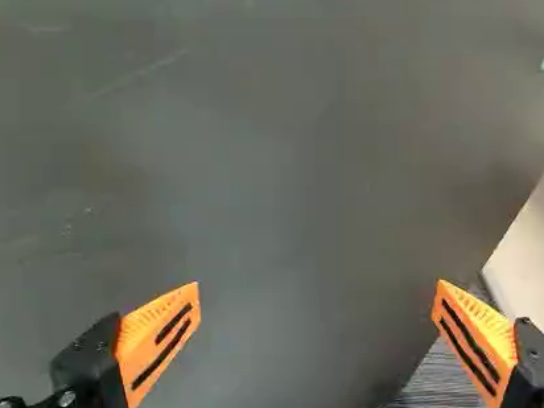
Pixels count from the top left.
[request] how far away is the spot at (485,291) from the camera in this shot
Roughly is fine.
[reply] 122 cm
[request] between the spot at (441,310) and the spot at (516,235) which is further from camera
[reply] the spot at (516,235)
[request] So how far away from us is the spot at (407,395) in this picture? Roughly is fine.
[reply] 92 cm
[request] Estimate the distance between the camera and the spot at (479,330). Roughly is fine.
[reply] 12 cm
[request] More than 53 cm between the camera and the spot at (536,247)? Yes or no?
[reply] yes
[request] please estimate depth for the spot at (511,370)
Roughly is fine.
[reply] 10 cm
